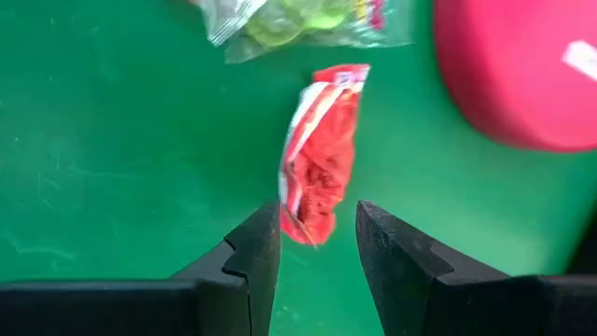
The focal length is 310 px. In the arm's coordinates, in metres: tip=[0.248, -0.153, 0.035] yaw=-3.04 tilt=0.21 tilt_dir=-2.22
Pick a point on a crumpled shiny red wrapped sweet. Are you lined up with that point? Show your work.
Crumpled shiny red wrapped sweet: pixel (321, 163)
Spot straight below the gripper: (315, 200)
Offset right in the picture ≈ 0.003 m
Offset up in the picture ≈ 0.016 m
Picture right, in the arm's axes = (cos(yaw), sin(yaw)) = (cos(-3.04), sin(-3.04)) = (-0.995, -0.101)
Picture up, in the arm's axes = (-sin(yaw), cos(yaw)) = (0.101, -0.995)
Move = offset right · picture right + offset up · picture up = 0.003 · (-0.995, -0.101) + 0.016 · (0.101, -0.995) = (-0.001, -0.016) m
Goal = tip + move = (0.248, -0.153) + (-0.001, -0.016) = (0.247, -0.169) m
Length of the move = √((-0.001)² + (-0.016)²) = 0.016 m
Lined up (within 0.02 m)? 0.016 < 0.02, so yes
